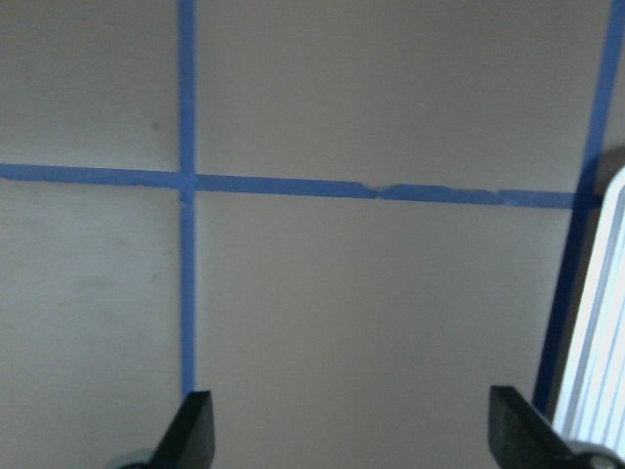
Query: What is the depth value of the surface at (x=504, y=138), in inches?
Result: 10.5in.
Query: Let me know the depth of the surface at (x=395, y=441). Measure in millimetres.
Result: 323mm.
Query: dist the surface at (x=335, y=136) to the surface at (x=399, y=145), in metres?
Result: 0.039m.
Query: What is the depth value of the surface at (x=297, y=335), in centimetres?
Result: 30.5cm.
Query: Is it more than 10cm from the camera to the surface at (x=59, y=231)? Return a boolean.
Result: True
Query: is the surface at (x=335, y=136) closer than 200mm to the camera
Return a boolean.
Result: False
